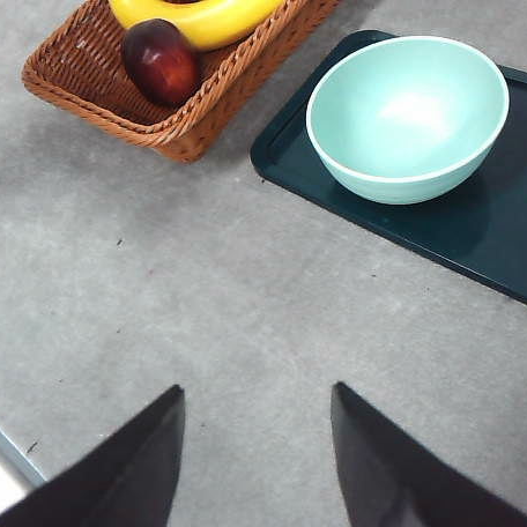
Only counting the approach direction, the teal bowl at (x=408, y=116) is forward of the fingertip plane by 28 cm.
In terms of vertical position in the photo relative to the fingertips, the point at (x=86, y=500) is further down.
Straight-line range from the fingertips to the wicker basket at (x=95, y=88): 44 cm.
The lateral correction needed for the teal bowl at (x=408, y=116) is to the right.
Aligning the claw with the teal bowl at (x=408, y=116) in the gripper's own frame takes 11 cm right and 4 cm up.
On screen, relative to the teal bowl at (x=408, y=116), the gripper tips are lower.
